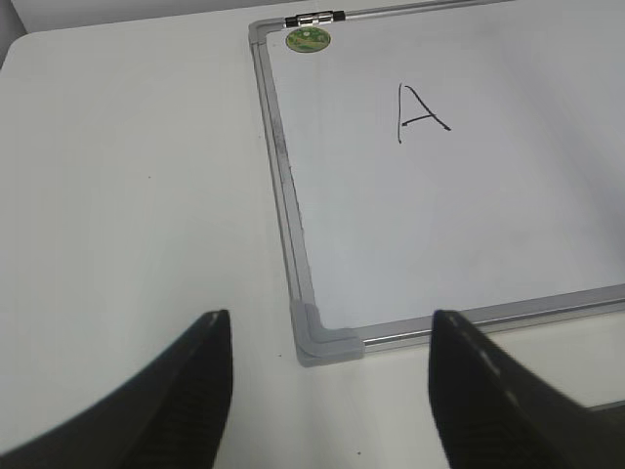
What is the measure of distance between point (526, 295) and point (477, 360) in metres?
0.32

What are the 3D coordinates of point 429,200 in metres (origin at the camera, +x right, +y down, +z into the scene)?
(0.106, -0.016, 0.436)

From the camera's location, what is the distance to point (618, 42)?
572 mm

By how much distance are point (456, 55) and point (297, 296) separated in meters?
0.36

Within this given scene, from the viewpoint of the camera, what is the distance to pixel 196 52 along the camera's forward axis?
597 mm

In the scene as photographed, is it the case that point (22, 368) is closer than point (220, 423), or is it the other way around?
point (220, 423)

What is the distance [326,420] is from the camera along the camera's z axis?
0.33 metres

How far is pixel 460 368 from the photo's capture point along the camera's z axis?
96 millimetres

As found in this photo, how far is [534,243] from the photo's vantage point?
15.87 inches

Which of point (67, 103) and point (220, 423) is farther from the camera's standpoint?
point (67, 103)

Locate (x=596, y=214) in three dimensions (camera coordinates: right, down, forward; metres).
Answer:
(0.245, -0.004, 0.419)

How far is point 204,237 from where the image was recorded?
1.390 feet

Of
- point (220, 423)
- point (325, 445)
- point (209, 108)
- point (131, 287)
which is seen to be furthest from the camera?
point (209, 108)

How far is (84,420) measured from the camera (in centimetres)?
7.3

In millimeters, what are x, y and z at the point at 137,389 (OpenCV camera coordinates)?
(-30, 29, 82)

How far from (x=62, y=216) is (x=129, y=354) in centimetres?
16.2

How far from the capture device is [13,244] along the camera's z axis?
425 mm

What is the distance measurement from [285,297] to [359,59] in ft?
1.06

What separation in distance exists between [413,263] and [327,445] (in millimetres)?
155

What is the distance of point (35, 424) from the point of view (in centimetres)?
33.2

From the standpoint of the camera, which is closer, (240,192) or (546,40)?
(240,192)

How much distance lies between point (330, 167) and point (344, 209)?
54 mm

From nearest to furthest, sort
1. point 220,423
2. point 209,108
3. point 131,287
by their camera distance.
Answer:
point 220,423 → point 131,287 → point 209,108
